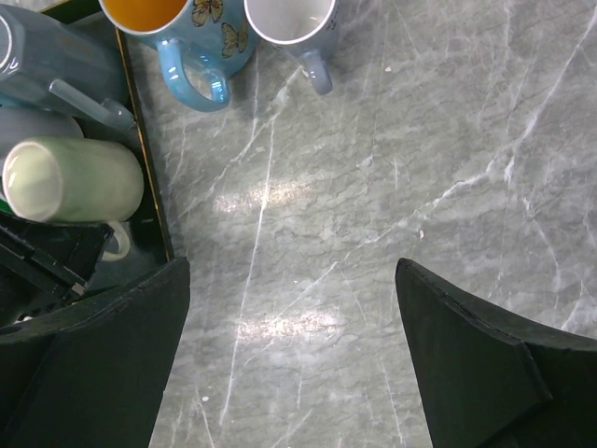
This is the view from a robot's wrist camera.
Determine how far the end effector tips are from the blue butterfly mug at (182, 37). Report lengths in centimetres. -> Around 21.3 centimetres
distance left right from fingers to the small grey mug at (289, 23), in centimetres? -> Left: 1.1 centimetres
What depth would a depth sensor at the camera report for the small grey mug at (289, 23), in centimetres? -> Around 32.8 centimetres
